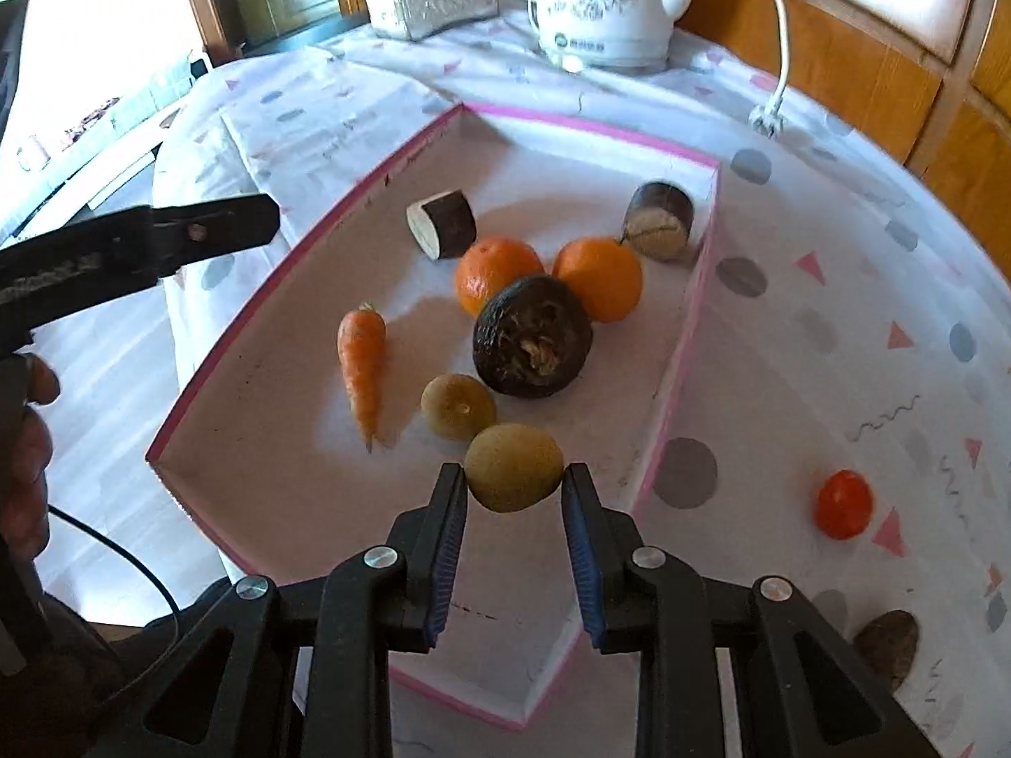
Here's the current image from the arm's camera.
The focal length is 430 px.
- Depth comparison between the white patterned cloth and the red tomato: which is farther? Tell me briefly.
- I think the white patterned cloth.
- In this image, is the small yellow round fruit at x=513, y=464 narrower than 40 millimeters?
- Yep.
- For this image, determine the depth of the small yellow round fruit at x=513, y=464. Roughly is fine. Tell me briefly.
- 105 millimeters, roughly.
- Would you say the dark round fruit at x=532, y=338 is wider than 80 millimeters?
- Nope.
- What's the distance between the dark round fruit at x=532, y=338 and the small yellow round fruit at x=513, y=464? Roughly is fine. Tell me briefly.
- Around 58 millimeters.
